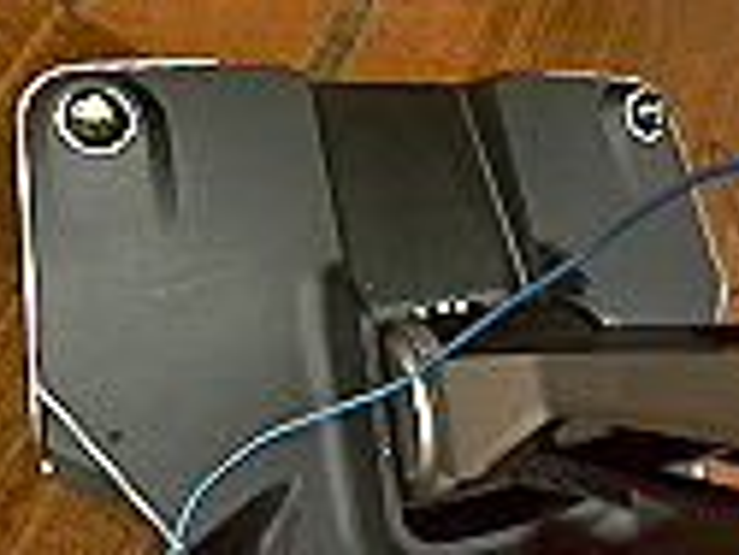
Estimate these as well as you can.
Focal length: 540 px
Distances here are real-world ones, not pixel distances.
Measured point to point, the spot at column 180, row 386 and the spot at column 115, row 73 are 0.246m apart.
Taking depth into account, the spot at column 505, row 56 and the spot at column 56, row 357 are 0.813m apart.
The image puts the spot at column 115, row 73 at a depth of 0.417m.
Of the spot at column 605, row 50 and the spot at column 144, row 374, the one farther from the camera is the spot at column 605, row 50.
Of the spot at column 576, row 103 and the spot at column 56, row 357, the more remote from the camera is the spot at column 576, row 103.
